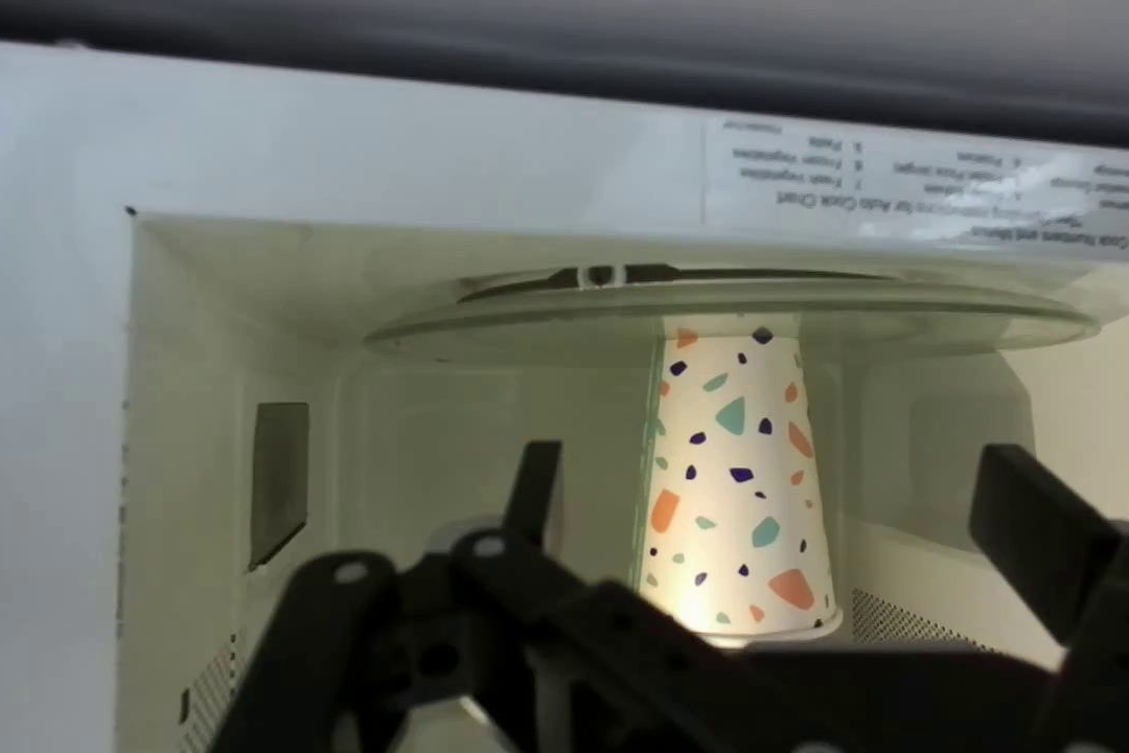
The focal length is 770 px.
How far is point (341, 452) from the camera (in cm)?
42.1
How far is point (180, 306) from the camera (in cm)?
16.6
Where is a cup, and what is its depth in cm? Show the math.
Location: (736, 482)
Endpoints: (646, 487), (816, 471)
Apparent span = √((816 − 646)² + (487 − 471)²) = 171 px
True span ≈ 6.4 cm
Depth = focal length × true span ÷ apparent span = 770 × 6.4 ÷ 171 = 28.8 cm
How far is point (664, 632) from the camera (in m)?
0.09
